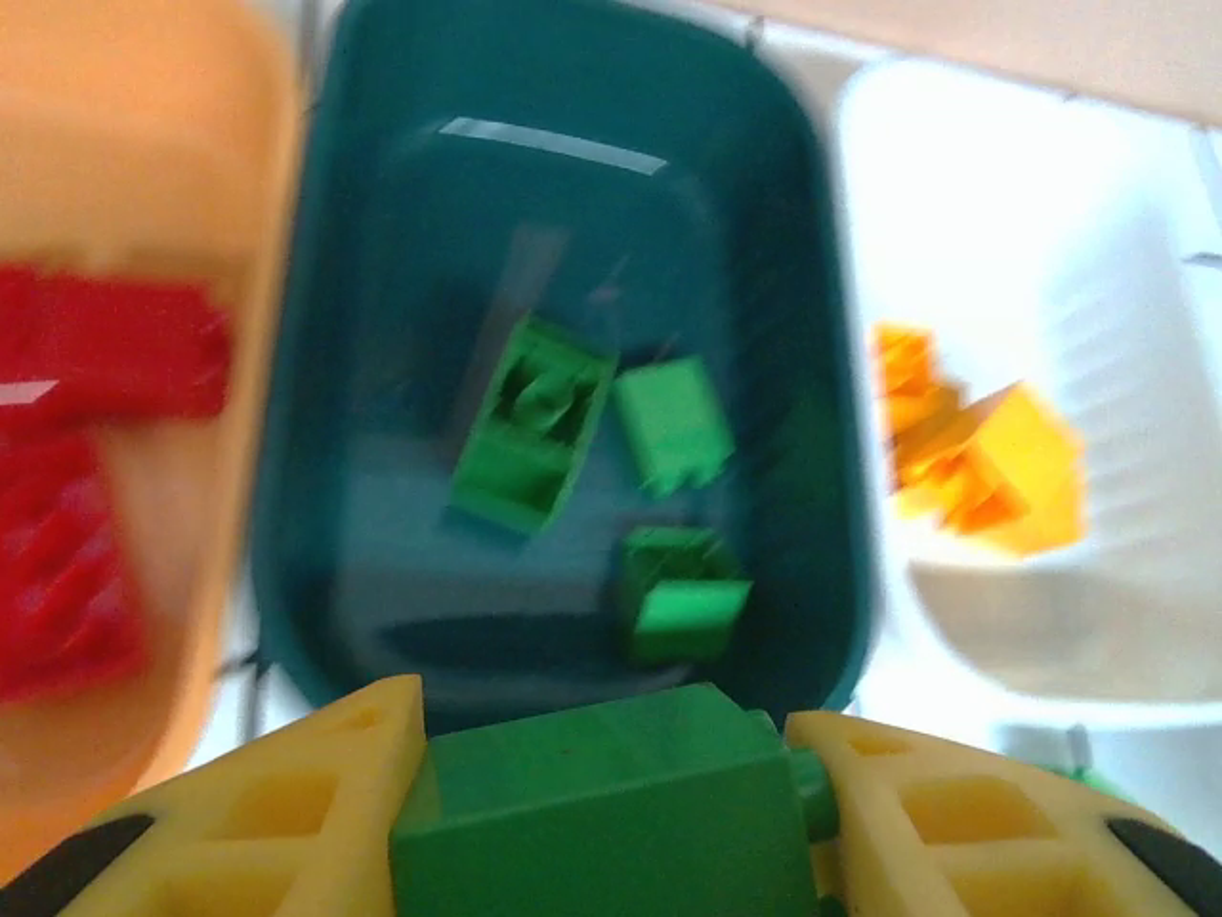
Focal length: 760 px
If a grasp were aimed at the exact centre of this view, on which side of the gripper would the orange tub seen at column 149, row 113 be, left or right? Left
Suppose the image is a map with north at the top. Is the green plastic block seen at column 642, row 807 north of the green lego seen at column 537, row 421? No
